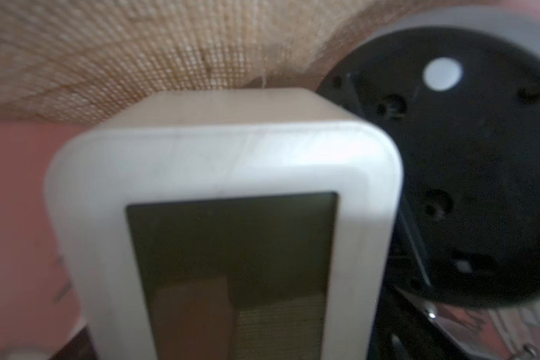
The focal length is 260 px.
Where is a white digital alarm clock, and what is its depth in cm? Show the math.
Position in the image: (222, 202)
Edges: (55, 229), (392, 229)
Size in pixels = 392 - 55 = 337 px
Actual size ~ 6.9 cm
Depth = focal length * actual size / size in pixels = 260 * 6.9 / 337 = 5.3 cm
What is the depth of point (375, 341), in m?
0.09
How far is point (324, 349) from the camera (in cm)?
6.7
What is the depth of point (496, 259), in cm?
7.1
